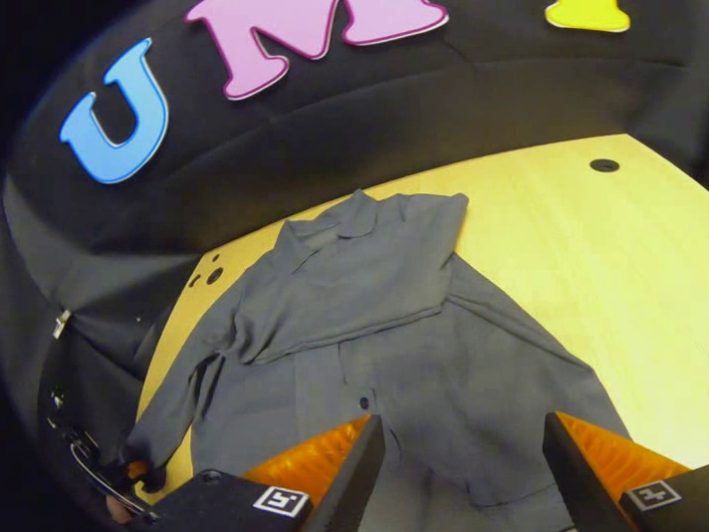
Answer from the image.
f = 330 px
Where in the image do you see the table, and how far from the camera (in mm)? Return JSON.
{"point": [690, 318], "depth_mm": 176}
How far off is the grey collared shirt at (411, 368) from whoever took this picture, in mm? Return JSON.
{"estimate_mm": 309}
